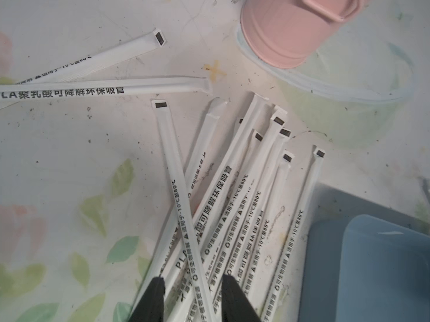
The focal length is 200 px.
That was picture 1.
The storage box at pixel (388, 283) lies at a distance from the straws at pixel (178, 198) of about 25.2 centimeters.
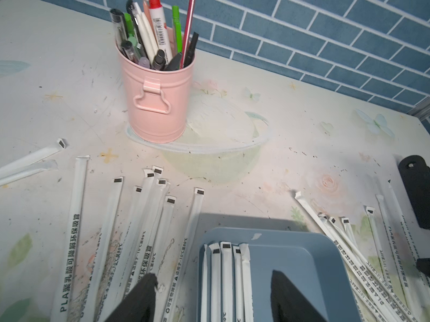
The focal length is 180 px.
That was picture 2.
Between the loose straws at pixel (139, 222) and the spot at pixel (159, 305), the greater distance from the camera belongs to the loose straws at pixel (139, 222).
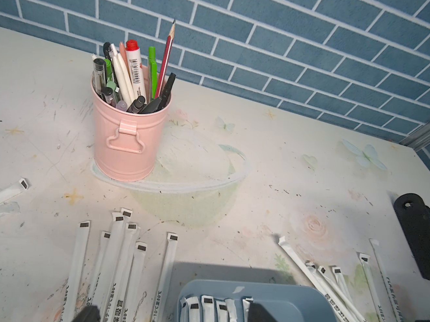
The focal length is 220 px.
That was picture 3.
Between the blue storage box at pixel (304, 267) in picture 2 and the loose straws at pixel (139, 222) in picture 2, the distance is 22.9 centimeters.
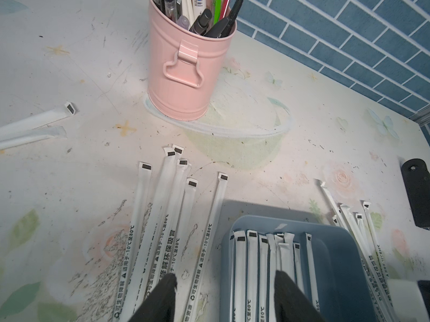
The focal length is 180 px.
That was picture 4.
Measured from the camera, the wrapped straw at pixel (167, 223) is 20.3 centimeters away.
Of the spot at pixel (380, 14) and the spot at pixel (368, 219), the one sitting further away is the spot at pixel (380, 14).
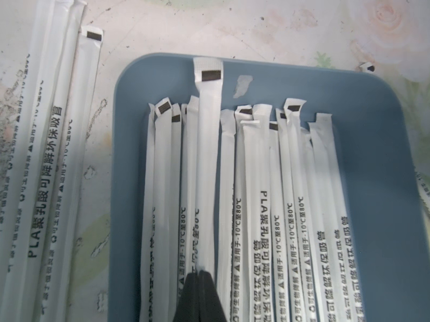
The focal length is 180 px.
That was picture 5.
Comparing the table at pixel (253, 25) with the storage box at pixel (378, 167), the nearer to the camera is the storage box.
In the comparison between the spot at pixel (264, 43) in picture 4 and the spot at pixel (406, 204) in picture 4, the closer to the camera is the spot at pixel (406, 204) in picture 4.
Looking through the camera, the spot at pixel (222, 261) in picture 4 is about 20.1 centimeters away.
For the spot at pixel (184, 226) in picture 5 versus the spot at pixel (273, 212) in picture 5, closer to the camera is the spot at pixel (184, 226) in picture 5.
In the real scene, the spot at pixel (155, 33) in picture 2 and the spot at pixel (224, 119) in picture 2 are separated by 17.1 centimeters, point to point.
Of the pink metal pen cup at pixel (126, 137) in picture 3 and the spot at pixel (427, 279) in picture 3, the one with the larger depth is the spot at pixel (427, 279) in picture 3.
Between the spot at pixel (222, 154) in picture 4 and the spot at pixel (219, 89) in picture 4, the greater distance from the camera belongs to the spot at pixel (219, 89) in picture 4.
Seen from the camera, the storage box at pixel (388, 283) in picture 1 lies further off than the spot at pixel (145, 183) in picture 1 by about 7.4 centimeters.
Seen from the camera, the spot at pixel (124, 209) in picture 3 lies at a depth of 27.0 centimeters.
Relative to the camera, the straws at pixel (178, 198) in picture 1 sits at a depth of 17.1 centimeters.
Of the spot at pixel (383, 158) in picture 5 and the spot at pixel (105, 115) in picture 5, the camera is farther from the spot at pixel (383, 158) in picture 5.
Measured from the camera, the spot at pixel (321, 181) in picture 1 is 23.2 centimeters away.
